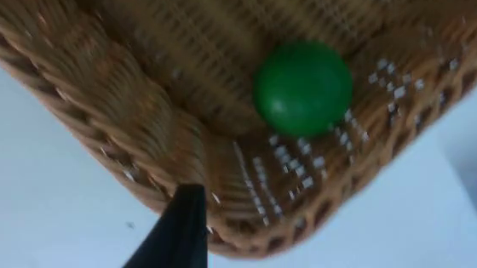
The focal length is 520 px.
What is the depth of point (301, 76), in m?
0.218
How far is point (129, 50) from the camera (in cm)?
25.0
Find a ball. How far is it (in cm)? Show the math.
Position in the image: (302, 88)
Edge pixels: (270, 125), (337, 53)
Span in pixels = sqrt((337 - 270)^2 + (125 - 53)^2) = 98 px
Real span ≈ 4.3 cm
Depth = focal length * real span / span in pixels = 520 * 4.3 / 98 = 22.8 cm
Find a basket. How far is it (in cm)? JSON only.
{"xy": [97, 72], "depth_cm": 22.9}
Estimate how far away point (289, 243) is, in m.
0.210
